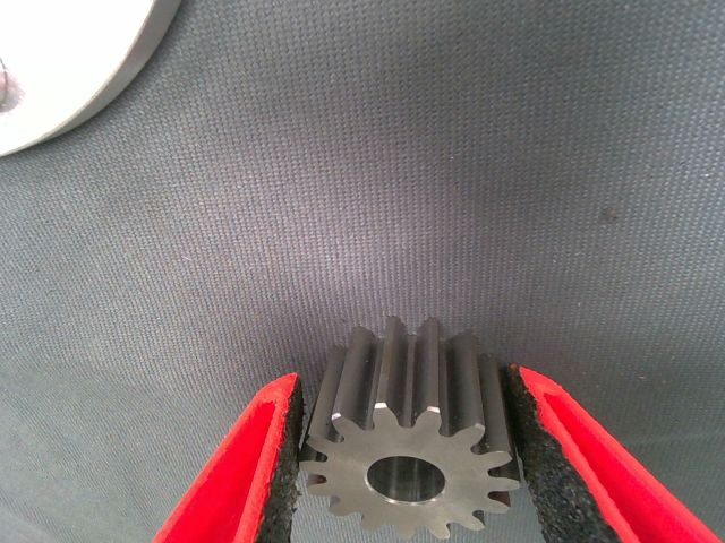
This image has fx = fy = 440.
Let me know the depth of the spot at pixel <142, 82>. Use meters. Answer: 0.073 m
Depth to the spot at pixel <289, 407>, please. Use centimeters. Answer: 8.0 cm
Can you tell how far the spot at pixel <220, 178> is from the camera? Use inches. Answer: 3.2 in
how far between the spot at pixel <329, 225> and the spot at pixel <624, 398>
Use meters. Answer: 0.075 m
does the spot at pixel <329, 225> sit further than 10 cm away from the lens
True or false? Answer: False
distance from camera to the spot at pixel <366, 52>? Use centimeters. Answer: 6.7 cm
